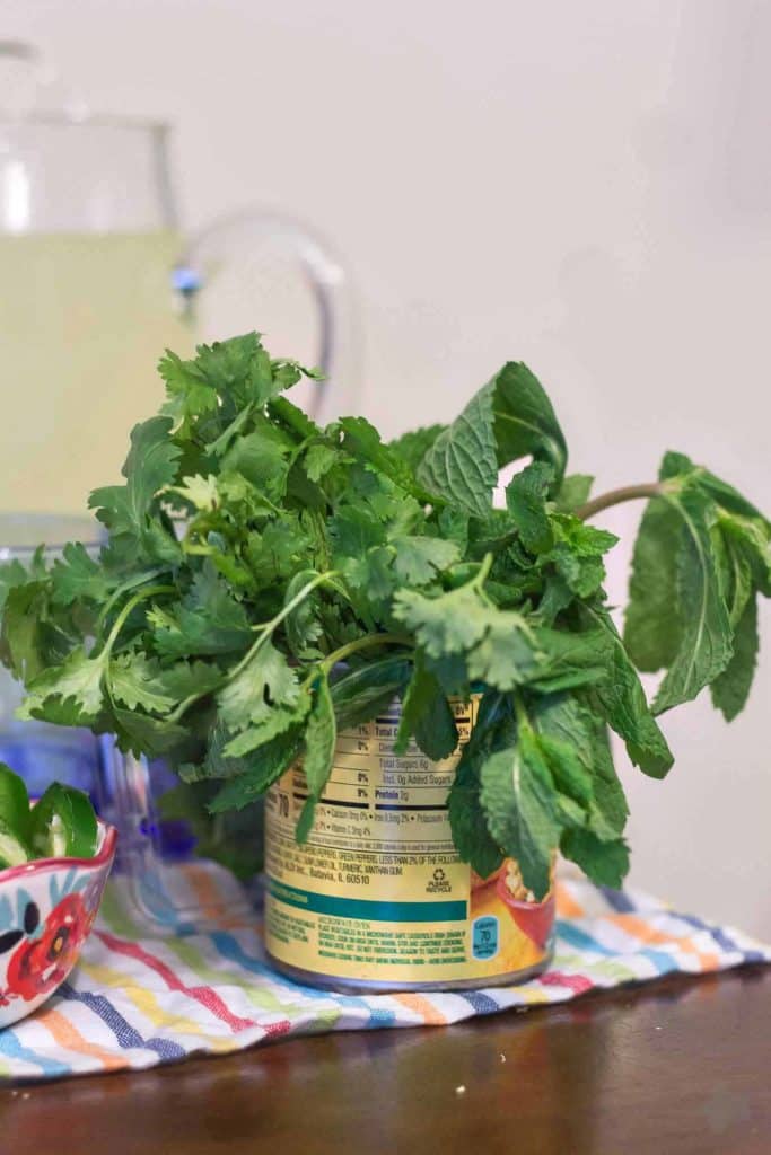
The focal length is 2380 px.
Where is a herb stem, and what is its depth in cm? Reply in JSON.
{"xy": [259, 641], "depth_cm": 59.3}
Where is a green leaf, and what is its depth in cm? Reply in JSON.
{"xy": [697, 609], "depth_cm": 64.7}
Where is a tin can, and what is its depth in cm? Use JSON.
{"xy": [392, 879], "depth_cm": 62.6}
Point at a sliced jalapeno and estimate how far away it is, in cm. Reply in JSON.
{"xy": [62, 823], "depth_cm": 63.2}
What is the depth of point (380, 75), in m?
1.038
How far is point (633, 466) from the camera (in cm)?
107.0
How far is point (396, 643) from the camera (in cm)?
62.3
